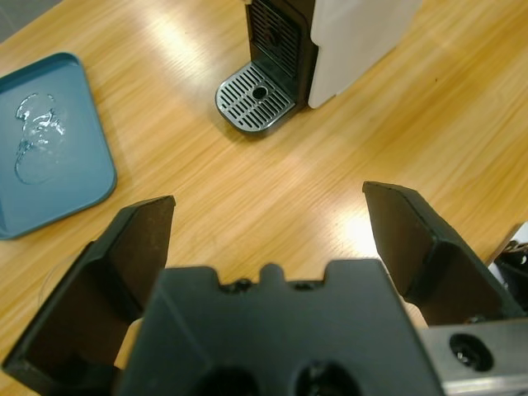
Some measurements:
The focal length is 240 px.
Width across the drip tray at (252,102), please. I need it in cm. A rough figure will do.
I'd put it at 7 cm.
